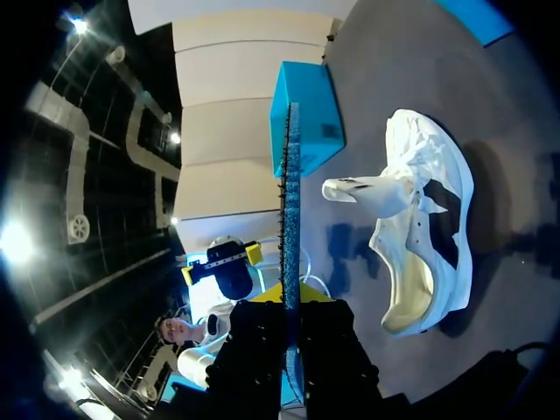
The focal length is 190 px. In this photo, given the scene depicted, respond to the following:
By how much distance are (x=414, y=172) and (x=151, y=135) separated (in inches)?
217.01

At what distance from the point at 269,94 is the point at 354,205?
2.226 meters

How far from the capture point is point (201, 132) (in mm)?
1929

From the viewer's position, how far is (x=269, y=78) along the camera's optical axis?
1.747 metres

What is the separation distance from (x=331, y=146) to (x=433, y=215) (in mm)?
343

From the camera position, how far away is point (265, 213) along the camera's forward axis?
6.147 ft

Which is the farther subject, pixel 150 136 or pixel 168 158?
pixel 168 158

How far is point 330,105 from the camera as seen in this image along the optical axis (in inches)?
16.94

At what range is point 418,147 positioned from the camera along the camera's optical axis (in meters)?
0.156

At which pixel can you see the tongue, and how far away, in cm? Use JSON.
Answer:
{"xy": [363, 192], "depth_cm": 13.8}

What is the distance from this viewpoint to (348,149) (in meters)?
0.427

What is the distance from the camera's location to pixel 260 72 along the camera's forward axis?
5.382 ft

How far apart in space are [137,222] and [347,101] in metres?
5.063

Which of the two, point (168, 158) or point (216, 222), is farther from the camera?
point (168, 158)

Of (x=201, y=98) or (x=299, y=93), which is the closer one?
(x=299, y=93)

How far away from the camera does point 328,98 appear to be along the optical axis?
1.413 ft

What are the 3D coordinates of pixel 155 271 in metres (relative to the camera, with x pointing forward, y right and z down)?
(3.913, -3.824, 1.576)

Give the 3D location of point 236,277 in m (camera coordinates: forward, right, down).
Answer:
(0.322, -0.105, 0.118)
